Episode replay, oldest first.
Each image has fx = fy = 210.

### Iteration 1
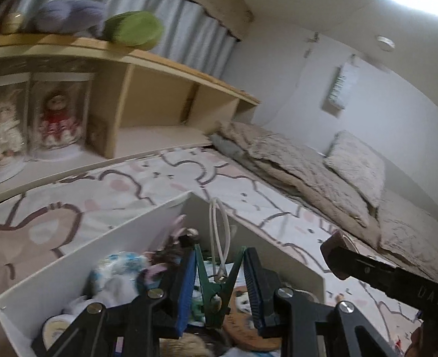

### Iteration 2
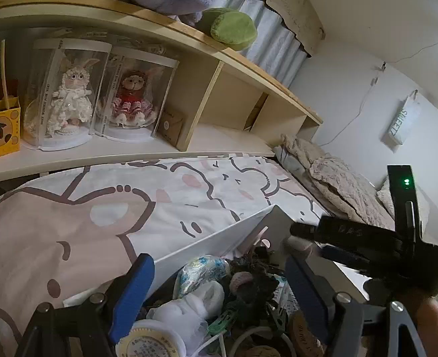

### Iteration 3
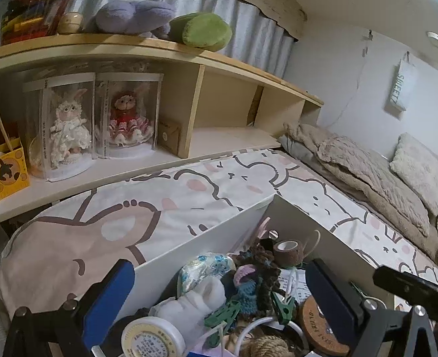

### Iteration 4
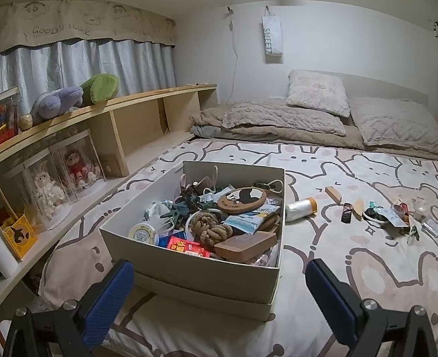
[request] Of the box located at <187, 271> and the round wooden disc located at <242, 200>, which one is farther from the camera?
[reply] The round wooden disc.
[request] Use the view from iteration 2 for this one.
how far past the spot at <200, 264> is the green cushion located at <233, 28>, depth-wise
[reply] Approx. 14.2 cm.
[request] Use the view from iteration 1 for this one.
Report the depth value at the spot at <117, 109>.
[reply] Approx. 42.6 cm.
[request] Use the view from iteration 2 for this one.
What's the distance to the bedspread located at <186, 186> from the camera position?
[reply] Approx. 42.1 cm.
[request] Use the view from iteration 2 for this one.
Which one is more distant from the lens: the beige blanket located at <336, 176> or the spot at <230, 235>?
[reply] The beige blanket located at <336, 176>.
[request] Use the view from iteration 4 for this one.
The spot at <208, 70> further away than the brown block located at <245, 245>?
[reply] Yes.
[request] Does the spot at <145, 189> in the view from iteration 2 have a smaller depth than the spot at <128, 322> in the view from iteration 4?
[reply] No.
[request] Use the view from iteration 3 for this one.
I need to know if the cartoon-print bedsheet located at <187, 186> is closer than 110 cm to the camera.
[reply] Yes.
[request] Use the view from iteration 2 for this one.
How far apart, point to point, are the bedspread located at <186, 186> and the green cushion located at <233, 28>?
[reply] Approx. 34.9 cm.
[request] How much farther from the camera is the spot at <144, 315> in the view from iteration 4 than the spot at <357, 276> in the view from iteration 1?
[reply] 13.7 cm.
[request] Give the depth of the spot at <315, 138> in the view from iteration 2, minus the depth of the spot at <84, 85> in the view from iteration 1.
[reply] 86.0 cm.
